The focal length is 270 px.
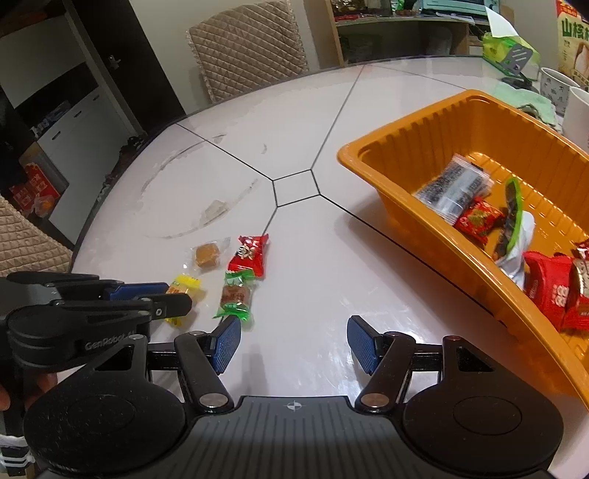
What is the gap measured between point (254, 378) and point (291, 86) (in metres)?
0.52

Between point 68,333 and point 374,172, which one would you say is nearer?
point 68,333

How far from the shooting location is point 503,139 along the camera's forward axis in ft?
0.70

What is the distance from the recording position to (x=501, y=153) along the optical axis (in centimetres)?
22.4

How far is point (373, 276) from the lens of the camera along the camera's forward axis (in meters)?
0.21

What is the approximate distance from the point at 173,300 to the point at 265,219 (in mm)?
122

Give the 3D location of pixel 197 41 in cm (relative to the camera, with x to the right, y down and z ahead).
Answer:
(-38.2, -84.3, 80.1)

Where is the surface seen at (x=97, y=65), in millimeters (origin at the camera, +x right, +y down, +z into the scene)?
(-2038, -1967, 1797)

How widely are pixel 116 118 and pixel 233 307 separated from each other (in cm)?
314.7

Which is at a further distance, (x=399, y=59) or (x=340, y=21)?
(x=340, y=21)

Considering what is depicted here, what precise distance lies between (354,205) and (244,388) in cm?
18.6

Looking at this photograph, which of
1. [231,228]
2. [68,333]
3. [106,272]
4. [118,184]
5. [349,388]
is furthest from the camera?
[118,184]

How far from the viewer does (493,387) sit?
0.170 ft

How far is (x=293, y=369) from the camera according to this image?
181 mm

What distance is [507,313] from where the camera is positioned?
5.22 inches

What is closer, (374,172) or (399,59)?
(374,172)

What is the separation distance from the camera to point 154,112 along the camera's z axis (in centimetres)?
247.6

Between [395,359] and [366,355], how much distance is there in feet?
0.10

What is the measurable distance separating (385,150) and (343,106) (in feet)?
0.74

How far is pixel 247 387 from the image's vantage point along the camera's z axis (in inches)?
7.10

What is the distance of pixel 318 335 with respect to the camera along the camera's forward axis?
0.19m

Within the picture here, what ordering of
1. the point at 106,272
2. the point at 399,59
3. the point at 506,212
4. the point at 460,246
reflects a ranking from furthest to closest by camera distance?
the point at 399,59, the point at 106,272, the point at 506,212, the point at 460,246

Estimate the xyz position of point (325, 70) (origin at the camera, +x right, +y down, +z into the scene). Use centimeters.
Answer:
(6.9, -39.8, 49.8)
